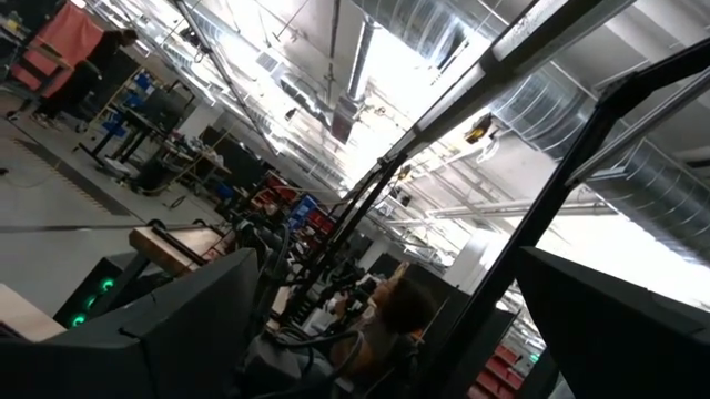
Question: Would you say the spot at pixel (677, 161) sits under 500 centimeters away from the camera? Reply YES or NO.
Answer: YES

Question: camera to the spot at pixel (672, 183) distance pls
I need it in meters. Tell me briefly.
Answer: The distance from the camera to the spot at pixel (672, 183) is 2.194 meters.

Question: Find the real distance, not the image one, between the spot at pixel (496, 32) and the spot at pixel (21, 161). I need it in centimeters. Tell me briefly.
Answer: distance from the spot at pixel (496, 32) to the spot at pixel (21, 161) is roughly 453.6 centimeters

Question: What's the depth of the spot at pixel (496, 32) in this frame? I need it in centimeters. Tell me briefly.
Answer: Relative to the camera, the spot at pixel (496, 32) sits at a depth of 206.9 centimeters.

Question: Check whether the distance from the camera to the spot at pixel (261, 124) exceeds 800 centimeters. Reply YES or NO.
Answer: NO

